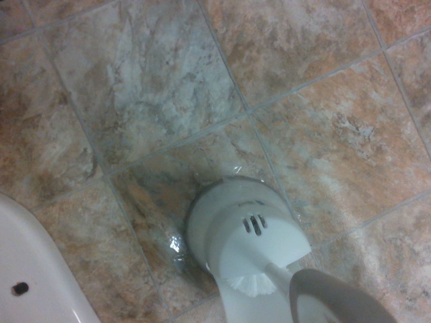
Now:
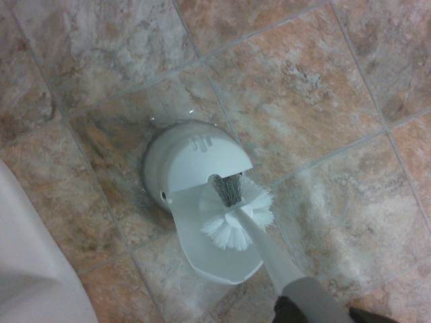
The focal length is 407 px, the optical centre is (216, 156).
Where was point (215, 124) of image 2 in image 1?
[262, 180]
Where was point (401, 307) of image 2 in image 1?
out of view
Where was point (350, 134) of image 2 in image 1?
[405, 190]
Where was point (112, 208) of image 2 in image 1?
[153, 272]
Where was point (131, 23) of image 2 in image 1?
[176, 76]
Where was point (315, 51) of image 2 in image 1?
[368, 103]
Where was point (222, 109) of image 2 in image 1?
[270, 164]
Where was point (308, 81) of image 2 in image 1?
[360, 134]
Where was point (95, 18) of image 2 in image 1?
[139, 71]
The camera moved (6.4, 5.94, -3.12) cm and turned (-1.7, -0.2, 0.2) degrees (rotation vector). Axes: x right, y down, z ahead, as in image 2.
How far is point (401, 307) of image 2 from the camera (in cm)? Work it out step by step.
In image 1: out of view, so can't triangulate
Depth by eye: about 59.3 cm
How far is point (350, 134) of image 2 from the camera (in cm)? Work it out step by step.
In image 1: (405, 190)
Lens distortion: small
With the camera's turn undone = (405, 190) rotated by (1.7, 0.2, -0.2) degrees = (406, 177)
Parallax in x = 406 - 350 = 56 px
Pixels from centre = 406 - 216 = 190 px
Depth = (focal length * move right - pixels from centre * move ahead) / parallax = (407 * 6.4 - 190 * (-3.12)) / 56 = (2604.8 - (-592.8)) / 56 = 3197.6 / 56 = 57.1 cm
